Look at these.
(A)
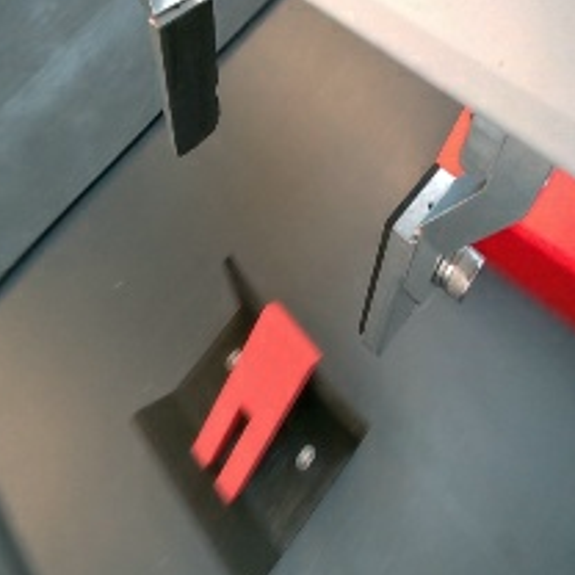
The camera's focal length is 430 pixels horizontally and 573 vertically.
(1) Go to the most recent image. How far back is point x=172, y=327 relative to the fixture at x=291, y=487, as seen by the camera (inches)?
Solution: 1.8 inches.
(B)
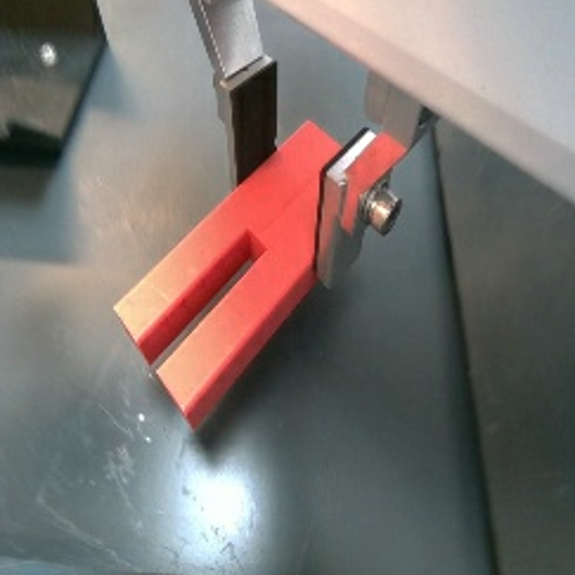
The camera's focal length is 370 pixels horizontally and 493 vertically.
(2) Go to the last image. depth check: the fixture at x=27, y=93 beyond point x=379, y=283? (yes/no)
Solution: Yes.
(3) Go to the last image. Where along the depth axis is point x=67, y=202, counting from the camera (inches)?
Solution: 7.3 inches.
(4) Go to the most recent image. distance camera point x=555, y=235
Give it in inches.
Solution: 5.6 inches.
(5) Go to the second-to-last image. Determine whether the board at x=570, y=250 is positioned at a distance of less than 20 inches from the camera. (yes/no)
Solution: Yes.
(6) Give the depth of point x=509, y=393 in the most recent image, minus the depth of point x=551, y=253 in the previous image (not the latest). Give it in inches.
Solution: -6.4 inches.
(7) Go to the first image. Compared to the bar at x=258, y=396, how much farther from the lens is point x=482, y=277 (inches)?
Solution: 2.9 inches.
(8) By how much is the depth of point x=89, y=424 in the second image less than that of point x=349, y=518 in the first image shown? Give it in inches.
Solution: 6.3 inches.
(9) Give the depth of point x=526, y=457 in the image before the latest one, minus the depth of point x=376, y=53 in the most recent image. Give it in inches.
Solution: 9.3 inches.
